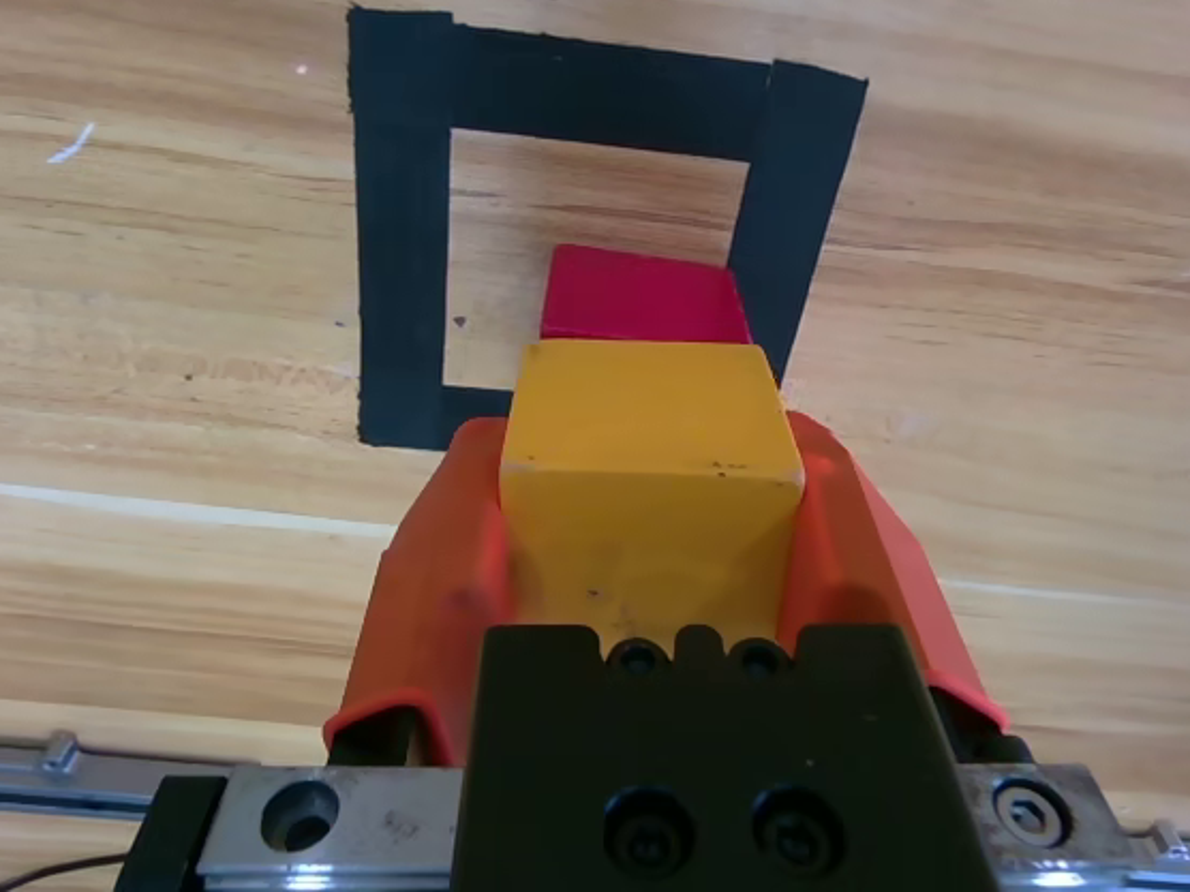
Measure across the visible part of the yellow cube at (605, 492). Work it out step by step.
Real span ≈ 4.1 cm
Opposite edges: (501, 490), (798, 498)
Span in pixels = √((798 - 501)² + (498 - 490)²) = 297 px
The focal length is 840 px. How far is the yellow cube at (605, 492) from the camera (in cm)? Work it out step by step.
Distance from the camera = focal length · real span / span in pixels = 840 · 4.1 / 297 = 11.6 cm
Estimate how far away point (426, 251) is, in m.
0.186
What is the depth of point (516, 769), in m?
0.068
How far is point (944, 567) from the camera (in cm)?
23.6
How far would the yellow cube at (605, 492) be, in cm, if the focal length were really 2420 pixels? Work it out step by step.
Distance from the camera = focal length · real span / span in pixels = 2420 · 4.1 / 297 = 33.4 cm
